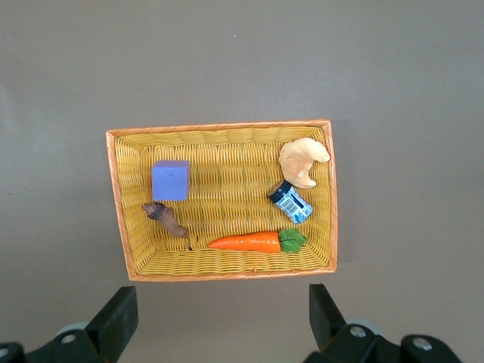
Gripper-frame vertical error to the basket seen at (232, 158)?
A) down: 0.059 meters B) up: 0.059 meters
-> B)
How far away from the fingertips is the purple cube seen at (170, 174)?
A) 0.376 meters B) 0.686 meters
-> A)
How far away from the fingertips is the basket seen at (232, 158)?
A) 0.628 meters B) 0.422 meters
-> B)
